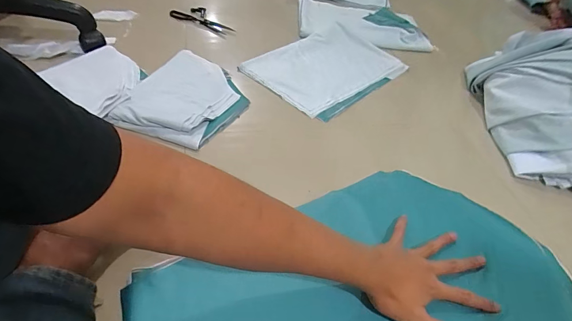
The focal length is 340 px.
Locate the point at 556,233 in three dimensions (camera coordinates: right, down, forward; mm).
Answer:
(565, 152, 713)

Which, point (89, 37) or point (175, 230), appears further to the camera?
point (89, 37)

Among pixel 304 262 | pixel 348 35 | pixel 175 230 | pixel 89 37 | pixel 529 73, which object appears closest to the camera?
pixel 175 230

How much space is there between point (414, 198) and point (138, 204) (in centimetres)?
44.7

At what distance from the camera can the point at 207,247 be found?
31.2 cm

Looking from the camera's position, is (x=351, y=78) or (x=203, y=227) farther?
(x=351, y=78)

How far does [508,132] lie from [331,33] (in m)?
0.555

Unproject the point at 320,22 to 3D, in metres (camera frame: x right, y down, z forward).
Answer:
(0.110, -0.442, 1.089)

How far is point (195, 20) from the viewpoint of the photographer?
1020 mm

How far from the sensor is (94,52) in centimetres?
80.1

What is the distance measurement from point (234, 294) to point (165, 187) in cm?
23.3

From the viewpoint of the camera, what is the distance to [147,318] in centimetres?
41.8

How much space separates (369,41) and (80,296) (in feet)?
3.120

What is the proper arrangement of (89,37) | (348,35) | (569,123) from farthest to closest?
(348,35) > (89,37) > (569,123)

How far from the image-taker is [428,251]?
1.660 feet

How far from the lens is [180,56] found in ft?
2.842

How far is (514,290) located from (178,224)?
472 millimetres

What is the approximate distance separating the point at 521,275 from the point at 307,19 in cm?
92.3

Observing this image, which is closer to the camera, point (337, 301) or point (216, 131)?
point (337, 301)

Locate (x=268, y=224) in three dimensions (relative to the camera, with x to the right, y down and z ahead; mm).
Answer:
(-17, 62, 328)

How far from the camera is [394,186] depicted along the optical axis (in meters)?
0.590

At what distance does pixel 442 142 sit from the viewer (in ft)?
3.242

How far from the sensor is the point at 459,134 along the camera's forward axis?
941 millimetres
